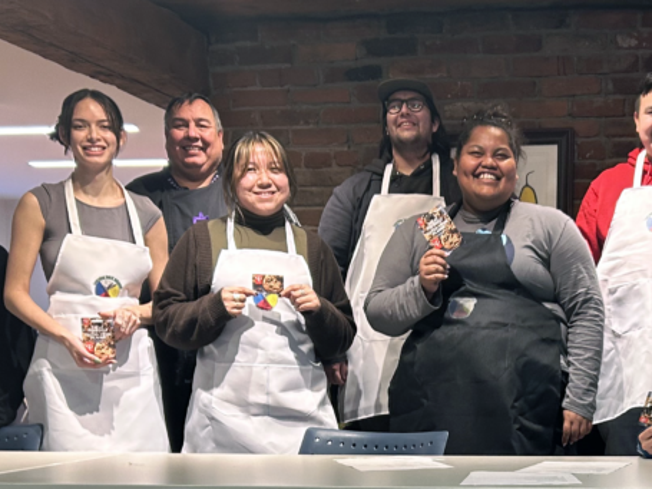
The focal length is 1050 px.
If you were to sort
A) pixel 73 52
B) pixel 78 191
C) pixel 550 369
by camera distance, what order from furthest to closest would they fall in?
pixel 73 52
pixel 78 191
pixel 550 369

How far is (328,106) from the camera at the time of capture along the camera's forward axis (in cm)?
477

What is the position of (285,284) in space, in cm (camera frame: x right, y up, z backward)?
(-13, -13, -346)

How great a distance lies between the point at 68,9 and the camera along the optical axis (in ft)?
13.4

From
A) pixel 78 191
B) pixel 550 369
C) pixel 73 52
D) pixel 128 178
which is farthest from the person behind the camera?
pixel 128 178

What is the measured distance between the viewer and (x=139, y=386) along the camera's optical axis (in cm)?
359

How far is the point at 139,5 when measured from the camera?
4.54 m

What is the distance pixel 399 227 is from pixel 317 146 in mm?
1400

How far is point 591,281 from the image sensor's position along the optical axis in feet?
10.6

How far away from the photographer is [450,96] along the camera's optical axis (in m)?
4.62

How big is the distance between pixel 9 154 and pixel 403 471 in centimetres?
923

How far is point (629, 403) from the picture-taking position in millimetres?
3409

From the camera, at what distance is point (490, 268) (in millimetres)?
3236

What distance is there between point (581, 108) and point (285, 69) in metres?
1.36

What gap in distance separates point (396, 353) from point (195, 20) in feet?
6.58

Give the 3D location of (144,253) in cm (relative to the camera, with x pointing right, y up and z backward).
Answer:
(-61, -3, -366)

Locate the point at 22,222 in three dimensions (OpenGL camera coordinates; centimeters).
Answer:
(-99, 7, -364)

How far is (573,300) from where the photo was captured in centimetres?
321

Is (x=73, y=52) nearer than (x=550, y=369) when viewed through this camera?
No

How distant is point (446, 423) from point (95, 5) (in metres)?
2.24

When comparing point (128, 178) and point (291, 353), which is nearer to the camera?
point (291, 353)

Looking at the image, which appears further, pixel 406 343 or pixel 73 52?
pixel 73 52

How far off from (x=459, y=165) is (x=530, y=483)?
1582mm
